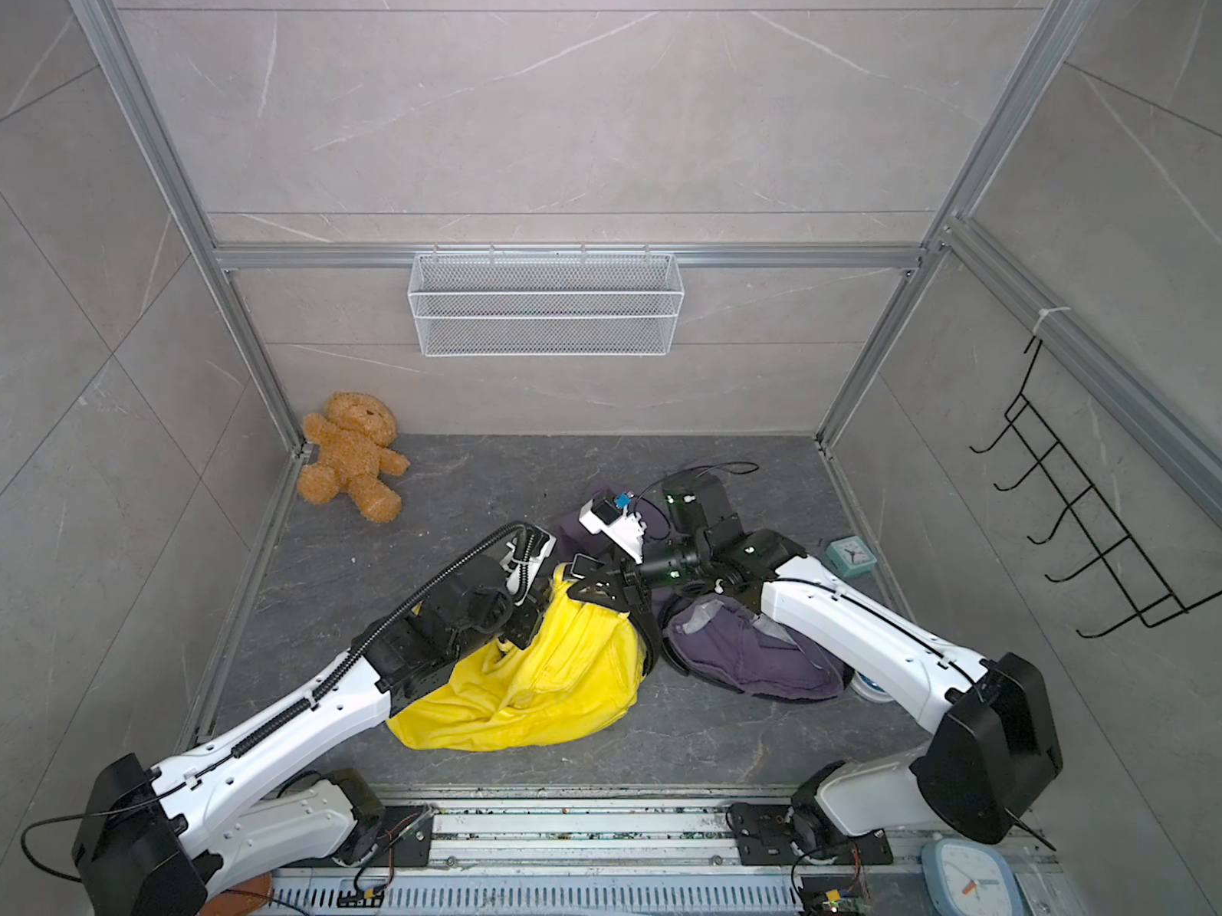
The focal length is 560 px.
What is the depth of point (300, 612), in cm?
96.7
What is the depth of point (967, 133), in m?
0.812
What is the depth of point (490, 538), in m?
0.518
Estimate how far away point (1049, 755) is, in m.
0.446
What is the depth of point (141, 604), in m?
0.795
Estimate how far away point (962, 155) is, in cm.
83.1
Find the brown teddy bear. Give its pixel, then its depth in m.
(350, 441), 1.097 m
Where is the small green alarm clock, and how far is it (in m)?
(849, 556), 1.012 m
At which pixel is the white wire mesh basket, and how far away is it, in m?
(446, 305), 0.910 m
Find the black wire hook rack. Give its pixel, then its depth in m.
(1123, 559), 0.655 m
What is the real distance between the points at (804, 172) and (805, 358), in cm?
36.2
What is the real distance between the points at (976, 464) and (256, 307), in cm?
123.0
